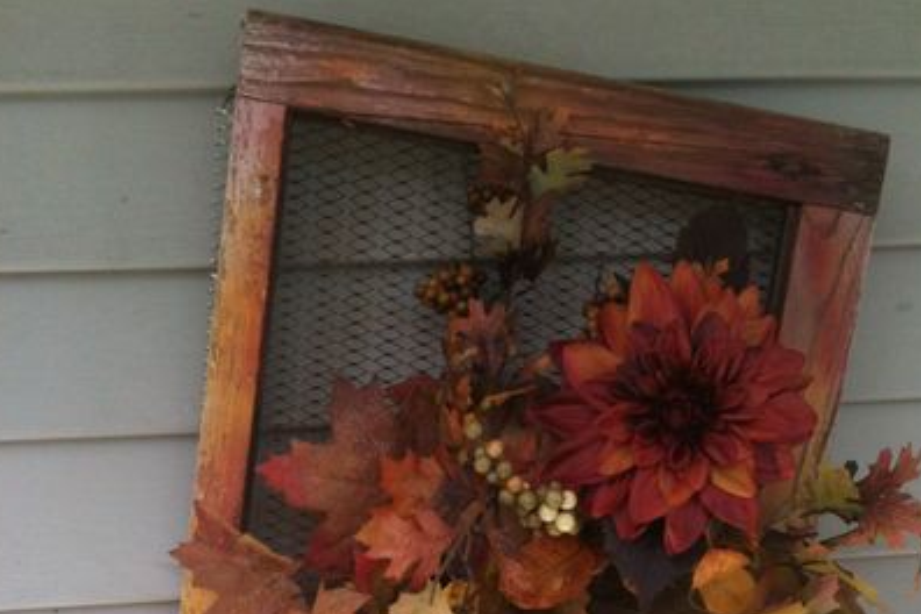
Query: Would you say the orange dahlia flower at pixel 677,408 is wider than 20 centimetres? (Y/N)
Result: N
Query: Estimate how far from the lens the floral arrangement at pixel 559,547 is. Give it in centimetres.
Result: 147.3
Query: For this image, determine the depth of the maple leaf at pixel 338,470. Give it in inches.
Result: 58.6
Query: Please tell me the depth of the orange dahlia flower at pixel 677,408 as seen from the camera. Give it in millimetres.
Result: 1415
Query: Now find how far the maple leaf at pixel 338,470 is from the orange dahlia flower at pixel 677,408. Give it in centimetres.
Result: 22.1
